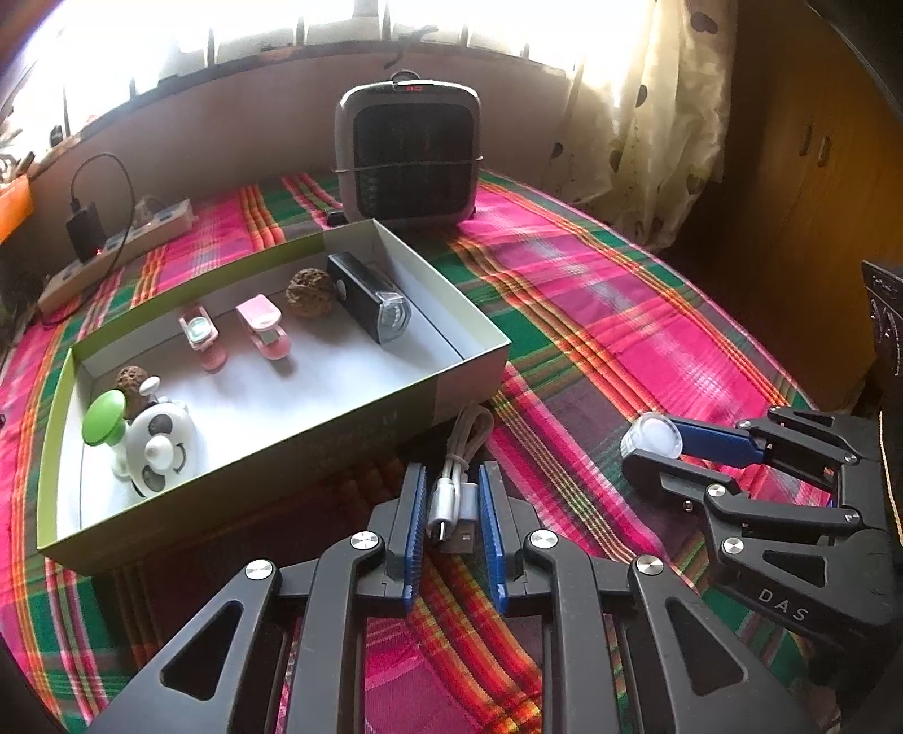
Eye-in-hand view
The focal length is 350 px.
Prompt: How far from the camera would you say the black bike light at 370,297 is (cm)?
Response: 17.0 cm.

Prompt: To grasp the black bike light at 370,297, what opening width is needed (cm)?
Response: 3.0 cm.

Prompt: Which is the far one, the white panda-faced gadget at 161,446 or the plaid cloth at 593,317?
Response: The plaid cloth.

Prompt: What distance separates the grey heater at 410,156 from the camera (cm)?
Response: 22.4 cm.

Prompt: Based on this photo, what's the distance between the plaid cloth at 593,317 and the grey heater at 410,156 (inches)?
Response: 7.2 in.

